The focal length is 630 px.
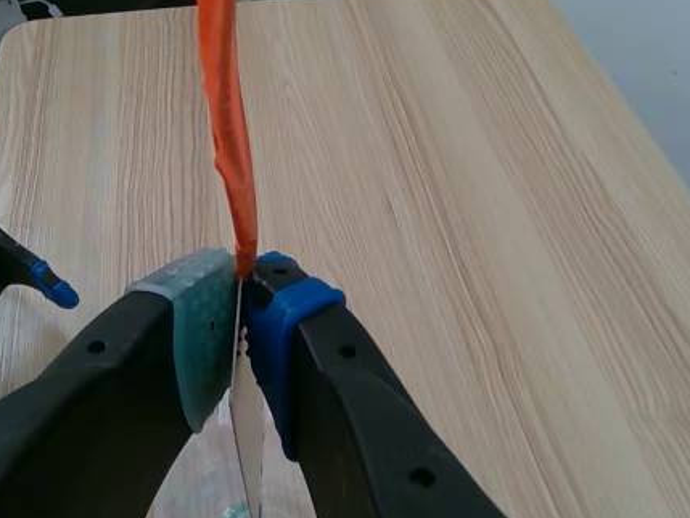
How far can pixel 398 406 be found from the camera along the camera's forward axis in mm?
78

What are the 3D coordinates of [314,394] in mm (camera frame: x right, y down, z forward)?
(-5, 20, 91)

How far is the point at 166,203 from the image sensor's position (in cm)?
52.6

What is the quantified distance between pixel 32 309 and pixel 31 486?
17.29 inches

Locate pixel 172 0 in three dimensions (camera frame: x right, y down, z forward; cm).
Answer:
(-32.1, -48.2, 115.2)

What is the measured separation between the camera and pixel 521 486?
39.5 cm

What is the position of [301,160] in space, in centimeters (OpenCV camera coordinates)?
(-4.0, -8.9, 56.8)

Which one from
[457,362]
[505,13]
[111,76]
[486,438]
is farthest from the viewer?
[505,13]

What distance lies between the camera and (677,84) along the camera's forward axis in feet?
3.096

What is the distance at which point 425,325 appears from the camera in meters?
0.465

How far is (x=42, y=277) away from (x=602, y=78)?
1.868ft

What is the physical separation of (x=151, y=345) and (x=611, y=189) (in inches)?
21.35

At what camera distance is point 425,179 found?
56.0 cm

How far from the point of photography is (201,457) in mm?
379

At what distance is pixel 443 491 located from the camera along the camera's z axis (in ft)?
0.214

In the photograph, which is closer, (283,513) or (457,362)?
(283,513)

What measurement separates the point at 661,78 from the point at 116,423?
3.434 ft

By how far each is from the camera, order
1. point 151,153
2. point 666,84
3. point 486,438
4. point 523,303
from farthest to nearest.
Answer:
point 666,84 > point 151,153 > point 523,303 > point 486,438

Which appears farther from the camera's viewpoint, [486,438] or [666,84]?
[666,84]

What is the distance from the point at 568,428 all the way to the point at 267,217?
276 mm

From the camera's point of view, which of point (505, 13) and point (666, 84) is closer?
point (505, 13)

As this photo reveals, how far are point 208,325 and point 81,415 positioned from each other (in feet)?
0.128

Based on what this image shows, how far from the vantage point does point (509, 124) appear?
61.0 centimetres
